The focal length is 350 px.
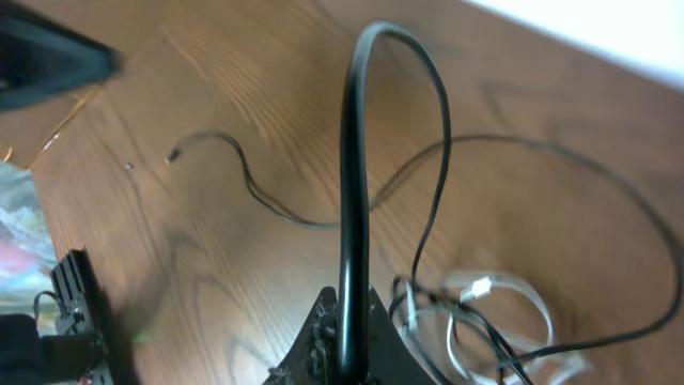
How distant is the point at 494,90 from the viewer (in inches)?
17.14

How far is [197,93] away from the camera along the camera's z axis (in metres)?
0.659

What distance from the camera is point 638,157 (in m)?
0.352

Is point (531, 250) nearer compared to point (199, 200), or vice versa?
point (531, 250)

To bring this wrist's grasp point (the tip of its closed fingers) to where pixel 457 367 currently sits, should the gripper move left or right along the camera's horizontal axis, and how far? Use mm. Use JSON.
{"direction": "right", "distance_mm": 122}

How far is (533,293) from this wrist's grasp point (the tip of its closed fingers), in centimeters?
32.8

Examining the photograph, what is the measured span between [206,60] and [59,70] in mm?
511

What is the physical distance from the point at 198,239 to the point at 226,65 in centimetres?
33.3

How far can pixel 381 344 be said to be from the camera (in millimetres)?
68

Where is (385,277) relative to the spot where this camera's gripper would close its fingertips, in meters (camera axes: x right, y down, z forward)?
(0.055, 0.068, 0.315)

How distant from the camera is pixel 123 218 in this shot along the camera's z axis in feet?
2.043

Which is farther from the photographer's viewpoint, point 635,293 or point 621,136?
point 621,136

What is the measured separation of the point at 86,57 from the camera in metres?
0.214

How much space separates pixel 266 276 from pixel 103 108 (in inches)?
23.78

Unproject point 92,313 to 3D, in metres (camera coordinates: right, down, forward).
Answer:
(-0.388, 0.194, 0.541)

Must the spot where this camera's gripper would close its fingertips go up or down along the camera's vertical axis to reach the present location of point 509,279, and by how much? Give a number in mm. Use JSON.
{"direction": "down", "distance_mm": 58}

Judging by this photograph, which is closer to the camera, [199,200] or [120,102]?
[199,200]

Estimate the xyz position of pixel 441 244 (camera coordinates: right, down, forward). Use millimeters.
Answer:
(118, 61, 398)

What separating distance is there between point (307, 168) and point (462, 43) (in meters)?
0.276

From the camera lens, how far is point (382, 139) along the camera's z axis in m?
0.473

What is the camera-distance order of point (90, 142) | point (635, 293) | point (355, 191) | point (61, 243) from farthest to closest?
point (90, 142), point (61, 243), point (635, 293), point (355, 191)

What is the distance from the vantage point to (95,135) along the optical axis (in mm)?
747

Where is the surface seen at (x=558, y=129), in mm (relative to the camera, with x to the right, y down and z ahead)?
(249, -69, 390)

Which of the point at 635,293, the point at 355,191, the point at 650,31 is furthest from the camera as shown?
the point at 650,31

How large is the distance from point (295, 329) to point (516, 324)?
0.821ft

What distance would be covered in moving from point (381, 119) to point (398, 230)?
6.33 inches

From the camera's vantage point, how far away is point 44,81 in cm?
21.5
